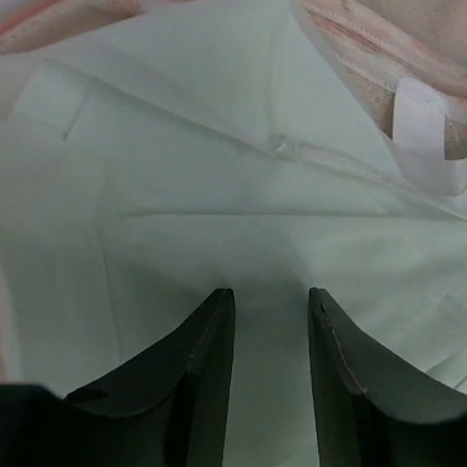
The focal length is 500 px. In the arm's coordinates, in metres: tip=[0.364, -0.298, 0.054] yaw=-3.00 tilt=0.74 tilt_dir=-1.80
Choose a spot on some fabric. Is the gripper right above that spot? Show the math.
Fabric: at (158, 167)
Spot straight below the gripper: (268, 302)
Gap right in the image: about -0.031 m
Gap up in the image: about 0.041 m
Image right, in the arm's axes = (cos(yaw), sin(yaw)) = (cos(-3.00), sin(-3.00)) = (-0.990, -0.141)
Image up, in the arm's axes = (-sin(yaw), cos(yaw)) = (0.141, -0.990)
Move = gap right * image right + gap up * image up = -0.031 * (-0.990, -0.141) + 0.041 * (0.141, -0.990) = (0.036, -0.036) m
New position = tip + move = (0.364, -0.298) + (0.036, -0.036) = (0.400, -0.334) m
Distance to move = sqrt(0.036^2 + (-0.036)^2) = 0.051 m
Lined up (within 0.02 m)? 0.051 >= 0.02, so no
